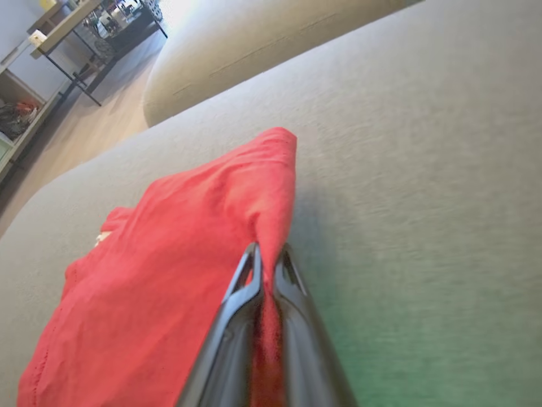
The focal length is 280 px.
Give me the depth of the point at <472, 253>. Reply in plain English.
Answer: The distance between the lens and the point at <472, 253> is 14.1 cm.
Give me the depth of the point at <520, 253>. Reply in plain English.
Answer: The distance between the lens and the point at <520, 253> is 13.3 cm.
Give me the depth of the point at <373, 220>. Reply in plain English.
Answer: The distance between the lens and the point at <373, 220> is 17.2 cm.
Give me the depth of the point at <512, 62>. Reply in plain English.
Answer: The distance between the lens and the point at <512, 62> is 19.0 cm.
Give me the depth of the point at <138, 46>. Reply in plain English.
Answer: The distance between the lens and the point at <138, 46> is 228.9 cm.
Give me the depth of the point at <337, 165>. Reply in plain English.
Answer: The distance between the lens and the point at <337, 165> is 20.5 cm.
